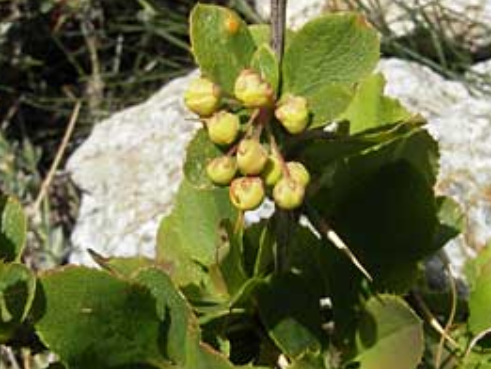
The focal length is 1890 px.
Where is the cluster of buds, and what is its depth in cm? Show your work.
Position in the image: (249, 140)
Endpoints: (205, 78), (285, 208)
Size in the image = √((285 - 205)² + (208 - 78)²) = 153 px
Actual size ≈ 3.1 cm
Distance from the camera = focal length · actual size / size in the image = 1890 · 3.1 / 153 = 38.3 cm
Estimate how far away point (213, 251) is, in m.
0.48
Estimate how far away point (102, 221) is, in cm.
64.3
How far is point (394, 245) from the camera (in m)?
0.47
